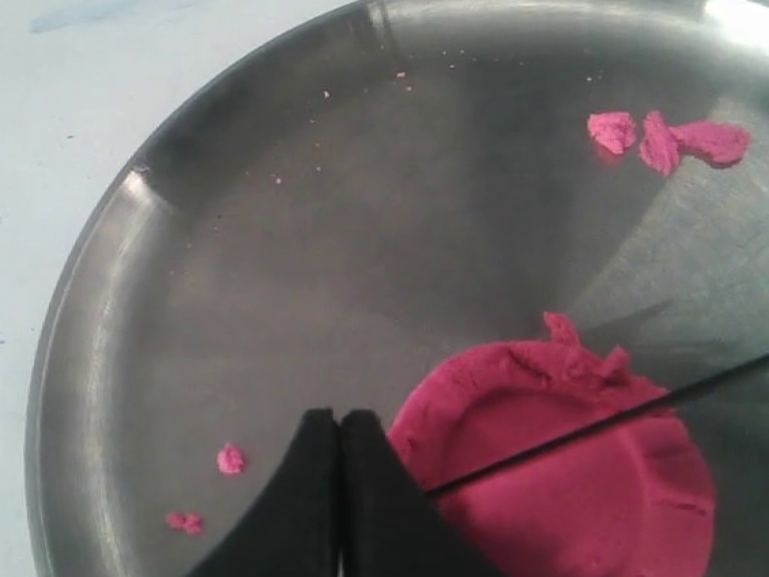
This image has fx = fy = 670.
- What gripper opening do I need for the pink dough near 610,128?
- 0.5 inches
- How far is the pink dough near 610,128 located from the steel plate near 338,222?
Options: 3.5 inches | 1.7 inches
- 3.5 inches
- I'd like the distance from the camera to the steel plate near 338,222.
Options: 11.6 inches | 16.5 inches | 5.7 inches | 8.1 inches
- 8.1 inches
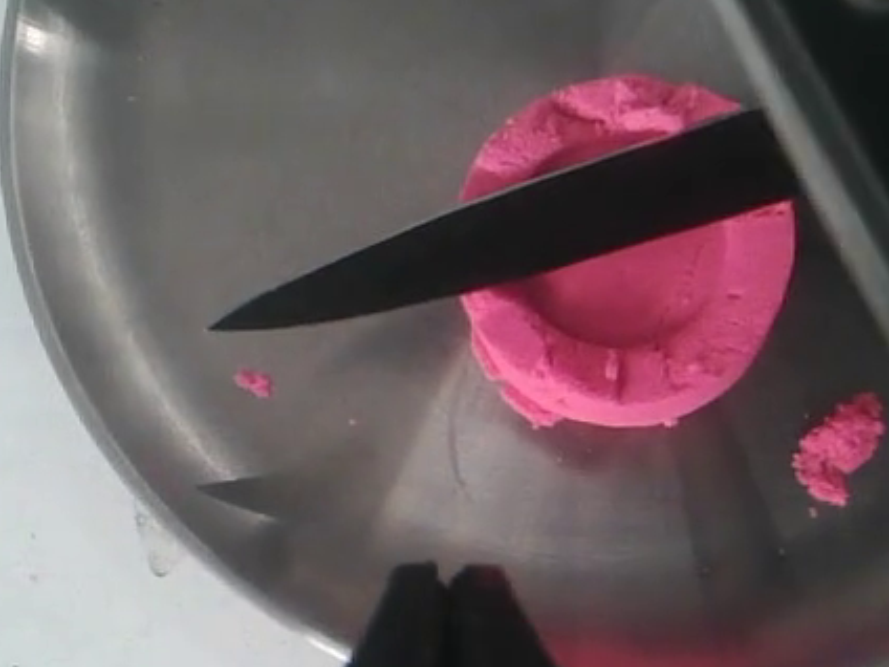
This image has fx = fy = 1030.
- How far is the black knife near 422,265 located from the pink dough near 837,449?
Options: 1.3 inches | 3.7 inches | 2.2 inches | 0.8 inches
- 3.7 inches
- I'd like the distance from the camera to the pink dough near 837,449.
Options: 7.9 inches | 4.8 inches | 13.1 inches
- 7.9 inches
